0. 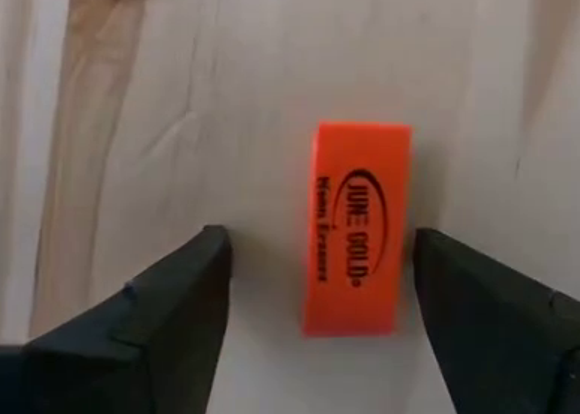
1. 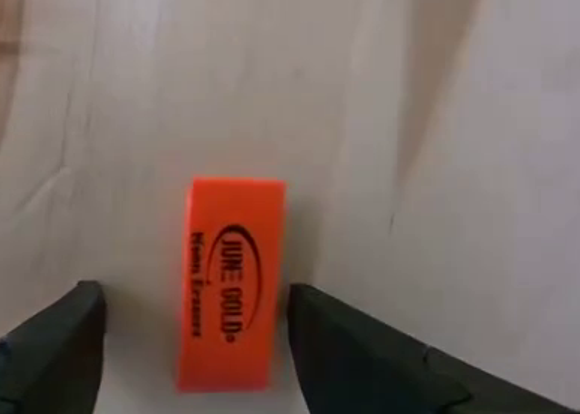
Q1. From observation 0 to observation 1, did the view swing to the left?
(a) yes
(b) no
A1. b

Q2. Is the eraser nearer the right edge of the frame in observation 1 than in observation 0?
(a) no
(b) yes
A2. a

